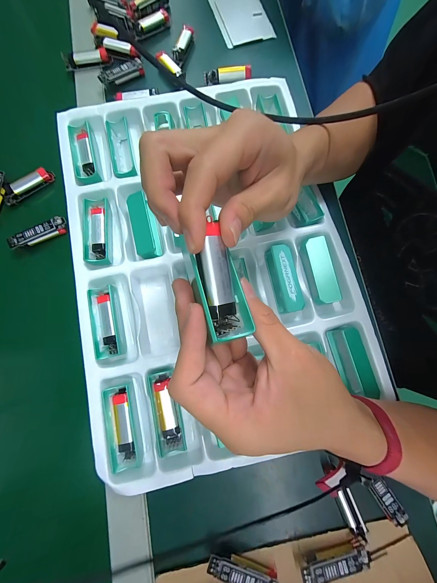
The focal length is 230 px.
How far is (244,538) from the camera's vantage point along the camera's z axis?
23.7cm

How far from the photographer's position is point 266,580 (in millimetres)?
214

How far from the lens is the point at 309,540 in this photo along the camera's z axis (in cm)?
23.1

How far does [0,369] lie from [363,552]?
1.092 meters

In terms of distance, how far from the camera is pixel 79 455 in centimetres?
78.7

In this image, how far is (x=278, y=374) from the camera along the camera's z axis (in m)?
0.126

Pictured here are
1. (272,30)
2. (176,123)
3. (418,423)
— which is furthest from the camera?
(272,30)

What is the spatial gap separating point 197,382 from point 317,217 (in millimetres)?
253

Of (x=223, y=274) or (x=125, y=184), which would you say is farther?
(x=125, y=184)

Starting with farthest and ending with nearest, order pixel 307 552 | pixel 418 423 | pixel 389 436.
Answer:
1. pixel 307 552
2. pixel 418 423
3. pixel 389 436

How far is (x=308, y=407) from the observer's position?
0.119 m

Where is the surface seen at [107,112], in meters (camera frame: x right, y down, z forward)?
(-0.148, -0.238, 0.303)

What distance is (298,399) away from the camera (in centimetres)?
11.9

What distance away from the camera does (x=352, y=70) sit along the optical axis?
521mm

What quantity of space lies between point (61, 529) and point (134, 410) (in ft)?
2.433

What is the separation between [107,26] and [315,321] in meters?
0.511

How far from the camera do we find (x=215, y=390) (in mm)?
117

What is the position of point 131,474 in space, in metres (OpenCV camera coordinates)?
(-0.087, 0.183, 0.226)

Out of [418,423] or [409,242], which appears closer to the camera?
[418,423]

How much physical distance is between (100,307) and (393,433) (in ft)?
0.943

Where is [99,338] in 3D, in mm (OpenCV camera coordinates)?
(-132, 52, 252)

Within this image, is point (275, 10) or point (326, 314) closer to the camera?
point (326, 314)

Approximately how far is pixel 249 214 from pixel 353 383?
23.6 cm
